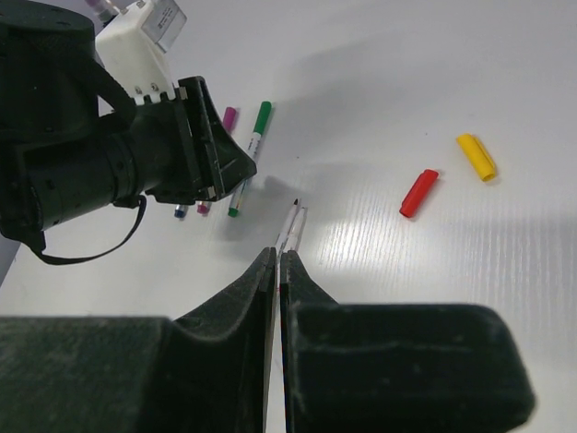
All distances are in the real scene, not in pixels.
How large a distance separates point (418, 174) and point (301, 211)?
109 millimetres

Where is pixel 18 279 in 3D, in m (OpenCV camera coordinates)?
(-0.427, 0.099, 0.574)

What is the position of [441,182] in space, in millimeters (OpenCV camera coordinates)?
(123, -27, 287)

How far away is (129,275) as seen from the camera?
43.9 centimetres

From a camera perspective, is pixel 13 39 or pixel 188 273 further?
pixel 188 273

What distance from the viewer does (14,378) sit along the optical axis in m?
0.032

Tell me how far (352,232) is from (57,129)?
222 millimetres

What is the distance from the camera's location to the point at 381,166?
0.320 meters

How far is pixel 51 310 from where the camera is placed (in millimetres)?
496

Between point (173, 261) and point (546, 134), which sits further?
point (173, 261)

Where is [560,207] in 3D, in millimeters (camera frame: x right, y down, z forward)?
(183, -6, 239)

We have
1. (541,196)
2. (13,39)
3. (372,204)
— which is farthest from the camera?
(372,204)

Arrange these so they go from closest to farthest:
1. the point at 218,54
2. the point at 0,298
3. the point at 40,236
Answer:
the point at 40,236 → the point at 218,54 → the point at 0,298

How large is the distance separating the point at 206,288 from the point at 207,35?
40.6cm

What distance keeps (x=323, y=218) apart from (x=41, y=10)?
24.1cm

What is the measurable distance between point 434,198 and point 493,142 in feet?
0.203

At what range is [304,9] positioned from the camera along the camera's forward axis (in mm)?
462

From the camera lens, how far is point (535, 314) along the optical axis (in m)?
0.225

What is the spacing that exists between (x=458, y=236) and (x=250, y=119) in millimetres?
273

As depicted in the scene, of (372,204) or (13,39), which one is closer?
(13,39)

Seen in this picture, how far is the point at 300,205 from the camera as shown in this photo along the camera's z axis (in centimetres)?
34.9

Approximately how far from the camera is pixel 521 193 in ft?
0.835

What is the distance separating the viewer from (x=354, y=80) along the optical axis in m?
0.374
